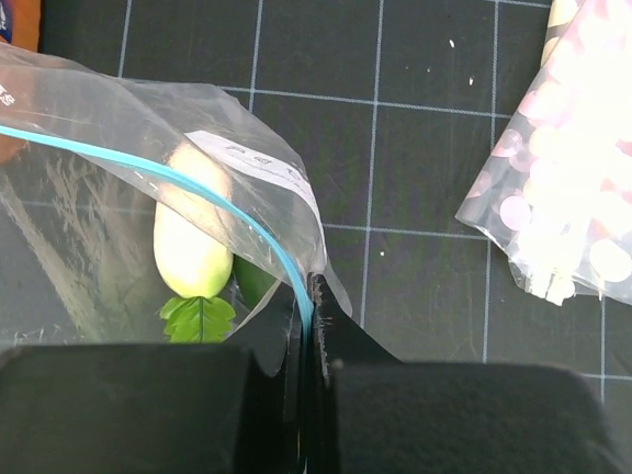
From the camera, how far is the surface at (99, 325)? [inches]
Approx. 13.4 inches
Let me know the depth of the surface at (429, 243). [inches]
Approx. 14.1 inches
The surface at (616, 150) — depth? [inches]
Approx. 14.2 inches
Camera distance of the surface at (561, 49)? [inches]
Approx. 13.9 inches
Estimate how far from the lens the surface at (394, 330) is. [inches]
Approx. 13.7 inches
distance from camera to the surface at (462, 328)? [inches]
Approx. 13.9 inches
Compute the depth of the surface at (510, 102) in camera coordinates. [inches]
Approx. 14.8 inches
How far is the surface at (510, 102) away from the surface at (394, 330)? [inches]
Approx. 8.8 inches
